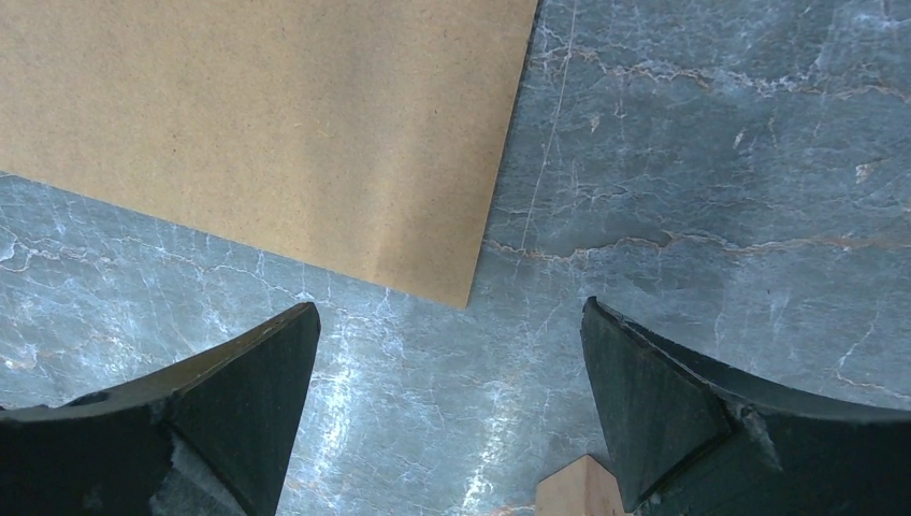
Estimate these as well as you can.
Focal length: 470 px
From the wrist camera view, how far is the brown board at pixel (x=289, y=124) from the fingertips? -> 8.5 cm
